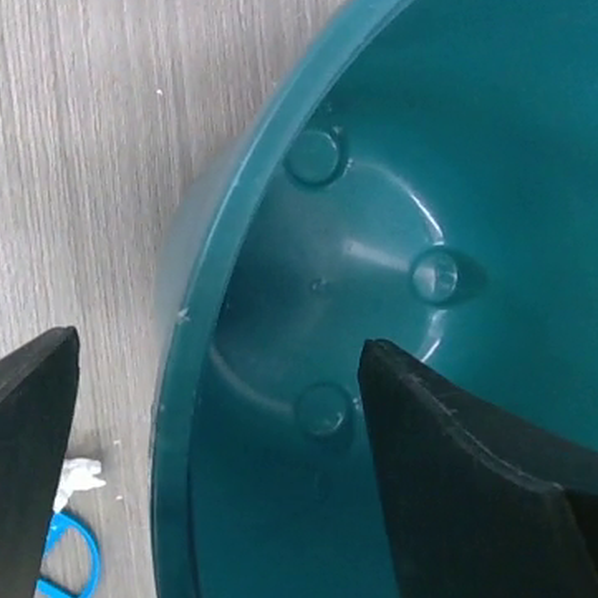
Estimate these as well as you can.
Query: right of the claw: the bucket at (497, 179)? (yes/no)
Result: yes
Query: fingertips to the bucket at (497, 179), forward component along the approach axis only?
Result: roughly 171 mm
